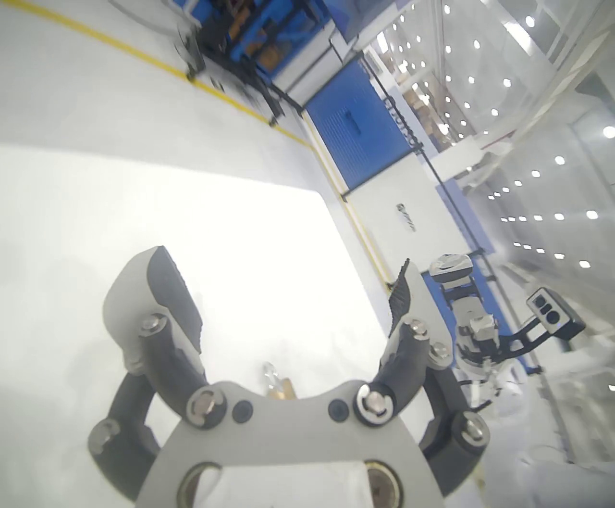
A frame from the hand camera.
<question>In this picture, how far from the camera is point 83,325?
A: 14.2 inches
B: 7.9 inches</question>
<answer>B</answer>
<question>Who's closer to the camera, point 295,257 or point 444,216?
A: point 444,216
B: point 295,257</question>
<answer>B</answer>
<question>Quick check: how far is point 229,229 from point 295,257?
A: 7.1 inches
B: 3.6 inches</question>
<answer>A</answer>
